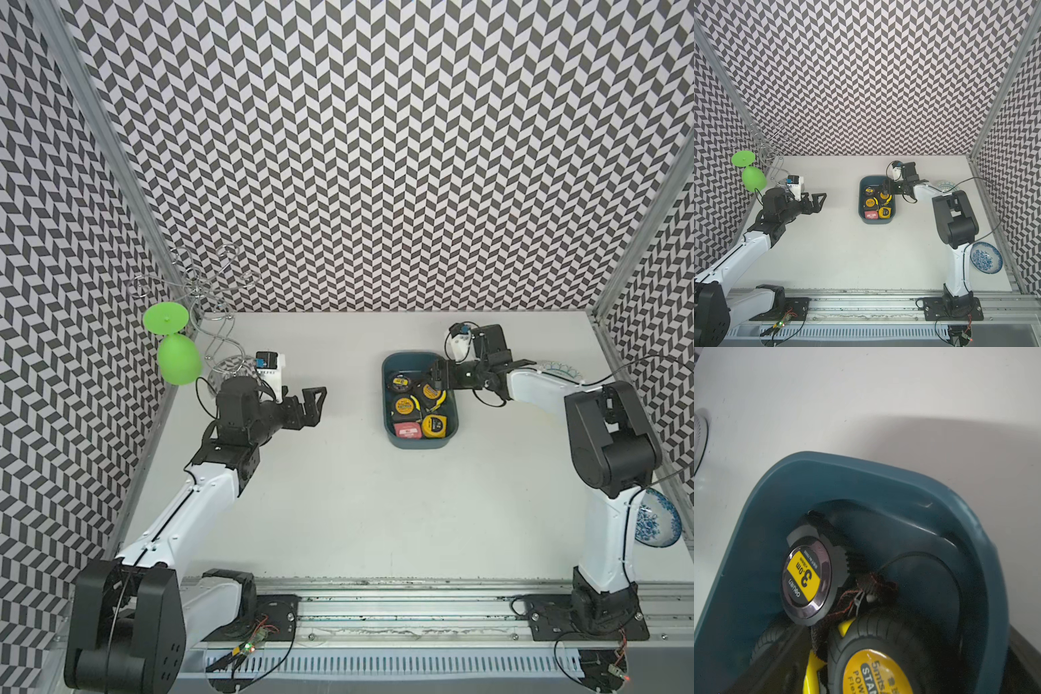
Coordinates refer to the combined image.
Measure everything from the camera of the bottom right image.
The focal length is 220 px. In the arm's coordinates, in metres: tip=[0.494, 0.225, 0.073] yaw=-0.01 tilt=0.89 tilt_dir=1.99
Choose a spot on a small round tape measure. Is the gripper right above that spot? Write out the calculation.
Small round tape measure: pixel (806, 577)
Where the gripper would land: (923, 610)
Gap right in the image ≈ -0.057 m
Gap up in the image ≈ 0.019 m
Image right, in the arm's axes = (cos(yaw), sin(yaw)) = (cos(-0.01), sin(-0.01)) = (1.000, -0.010)
Image up, in the arm's axes = (-sin(yaw), cos(yaw)) = (0.010, 1.000)
Move = gap right × image right + gap up × image up = -0.057 × (1.000, -0.010) + 0.019 × (0.010, 1.000) = (-0.057, 0.020) m
Target = tip + move = (0.494, 0.225) + (-0.057, 0.020) = (0.437, 0.245) m
Length of the move = √((-0.057)² + 0.020²) = 0.060 m
Lined up (within 0.02 m)? 0.060 ≥ 0.02, so no
